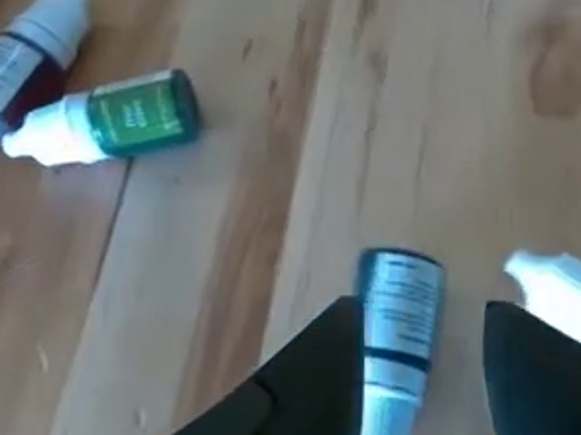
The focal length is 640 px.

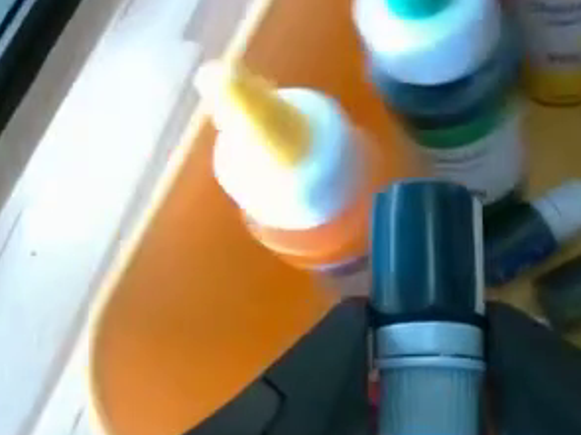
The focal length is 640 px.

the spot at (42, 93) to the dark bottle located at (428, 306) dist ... 27.8 centimeters.
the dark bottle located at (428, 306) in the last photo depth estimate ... 9.5 centimeters.
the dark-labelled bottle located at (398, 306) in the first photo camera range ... 13.0 centimeters.
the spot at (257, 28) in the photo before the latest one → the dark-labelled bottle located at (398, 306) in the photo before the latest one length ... 10.2 centimeters.
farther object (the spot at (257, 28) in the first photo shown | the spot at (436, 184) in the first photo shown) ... The spot at (257, 28) in the first photo shown.
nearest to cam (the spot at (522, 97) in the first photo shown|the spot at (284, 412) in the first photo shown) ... The spot at (284, 412) in the first photo shown.
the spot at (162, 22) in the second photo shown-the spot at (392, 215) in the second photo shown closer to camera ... The spot at (392, 215) in the second photo shown.
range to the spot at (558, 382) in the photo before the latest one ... 7.2 centimeters.
